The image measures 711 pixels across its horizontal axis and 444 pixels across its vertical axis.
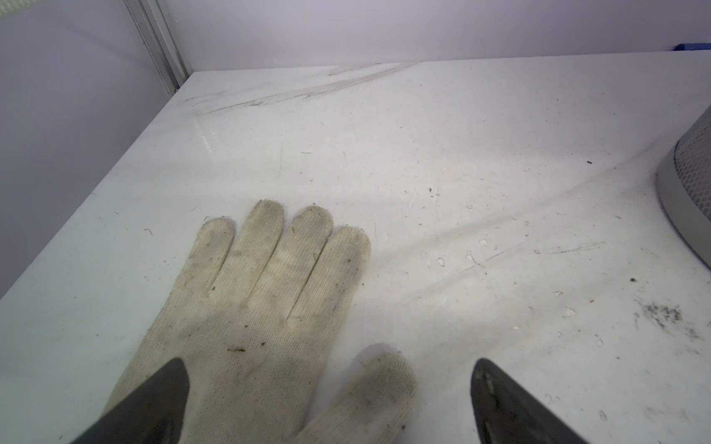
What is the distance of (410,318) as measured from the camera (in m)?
0.164

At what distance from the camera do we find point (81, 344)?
0.507 ft

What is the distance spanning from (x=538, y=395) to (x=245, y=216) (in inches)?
8.00

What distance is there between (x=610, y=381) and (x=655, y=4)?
435mm

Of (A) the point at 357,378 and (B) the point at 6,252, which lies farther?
(B) the point at 6,252

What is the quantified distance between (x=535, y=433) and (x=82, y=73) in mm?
426

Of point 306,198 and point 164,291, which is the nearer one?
point 164,291

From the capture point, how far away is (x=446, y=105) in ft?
0.983

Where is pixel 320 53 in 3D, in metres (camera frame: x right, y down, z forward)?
(-0.053, -0.226, 0.392)

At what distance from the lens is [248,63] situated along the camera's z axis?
0.402 metres

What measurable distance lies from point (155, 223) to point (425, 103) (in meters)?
0.277

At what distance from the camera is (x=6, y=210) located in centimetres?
19.1

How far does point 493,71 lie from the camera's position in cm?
34.2

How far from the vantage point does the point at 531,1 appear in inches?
13.72

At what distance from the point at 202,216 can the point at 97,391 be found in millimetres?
117

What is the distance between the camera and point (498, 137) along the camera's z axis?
0.264 meters

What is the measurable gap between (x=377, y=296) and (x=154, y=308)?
14.1cm

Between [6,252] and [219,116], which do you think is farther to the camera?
[219,116]

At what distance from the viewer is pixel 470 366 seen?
14.9cm

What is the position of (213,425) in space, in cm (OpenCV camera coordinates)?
(-6.6, 8.8, 12.6)

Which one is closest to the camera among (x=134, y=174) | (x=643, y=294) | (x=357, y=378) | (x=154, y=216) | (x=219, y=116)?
(x=357, y=378)

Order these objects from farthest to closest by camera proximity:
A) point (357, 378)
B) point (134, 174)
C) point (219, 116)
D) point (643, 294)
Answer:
point (219, 116), point (134, 174), point (643, 294), point (357, 378)

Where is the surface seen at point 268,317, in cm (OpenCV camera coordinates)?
(-5.1, 5.1, 15.8)
